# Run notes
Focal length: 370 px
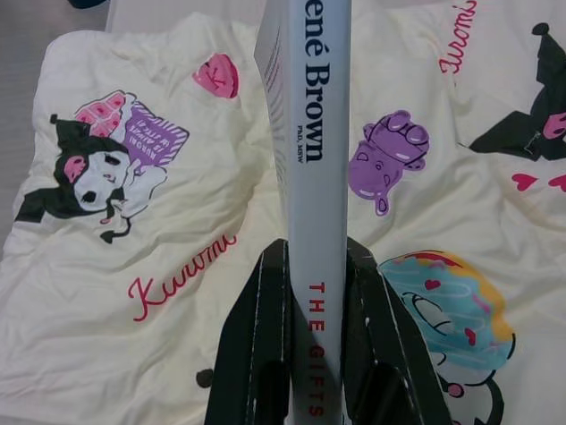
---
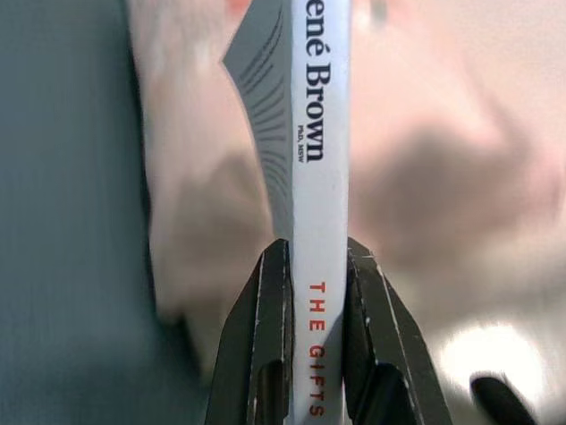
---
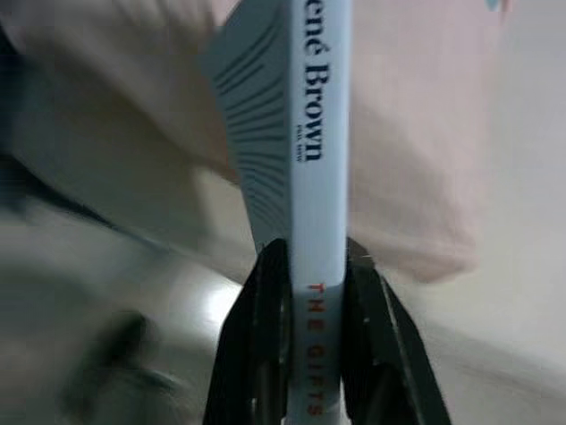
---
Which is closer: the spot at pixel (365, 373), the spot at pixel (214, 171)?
That would be the spot at pixel (365, 373).
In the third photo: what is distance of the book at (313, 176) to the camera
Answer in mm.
Roughly 71 mm.
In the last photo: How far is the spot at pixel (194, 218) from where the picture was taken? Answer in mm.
Roughly 370 mm.
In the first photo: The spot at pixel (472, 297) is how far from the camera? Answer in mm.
Somewhere near 323 mm.
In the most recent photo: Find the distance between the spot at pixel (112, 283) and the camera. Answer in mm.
It's roughly 820 mm from the lens.
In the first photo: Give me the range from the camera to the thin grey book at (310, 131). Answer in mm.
Looks like 70 mm.
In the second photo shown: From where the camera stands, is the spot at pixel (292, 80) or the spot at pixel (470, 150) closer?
The spot at pixel (292, 80) is closest.
